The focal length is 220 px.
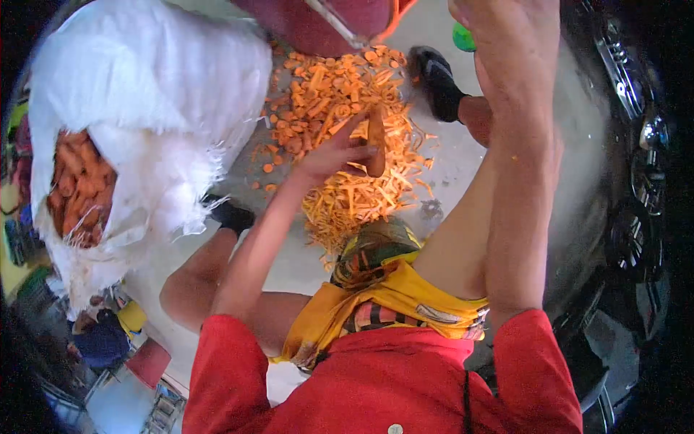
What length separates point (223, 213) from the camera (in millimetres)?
781

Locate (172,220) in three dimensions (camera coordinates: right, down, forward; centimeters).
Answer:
(-25.9, 0.4, 27.7)

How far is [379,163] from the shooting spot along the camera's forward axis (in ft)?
1.182

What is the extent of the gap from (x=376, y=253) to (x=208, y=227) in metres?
0.705

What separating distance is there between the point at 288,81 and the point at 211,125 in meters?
0.384

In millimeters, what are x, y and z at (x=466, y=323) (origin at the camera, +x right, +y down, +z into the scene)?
(216, 180, 303)

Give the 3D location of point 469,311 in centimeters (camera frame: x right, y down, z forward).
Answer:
(21.4, 15.3, 29.5)

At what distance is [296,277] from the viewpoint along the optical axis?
0.856m

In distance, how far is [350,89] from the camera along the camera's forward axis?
58.0 centimetres

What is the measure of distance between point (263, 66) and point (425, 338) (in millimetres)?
690

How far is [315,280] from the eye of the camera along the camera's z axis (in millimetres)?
853

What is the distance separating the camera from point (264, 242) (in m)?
0.316

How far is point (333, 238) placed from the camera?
2.548 ft

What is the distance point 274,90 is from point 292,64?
10.1 centimetres

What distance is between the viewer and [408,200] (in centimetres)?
71.5

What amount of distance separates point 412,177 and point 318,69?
1.493ft

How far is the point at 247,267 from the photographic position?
0.296m
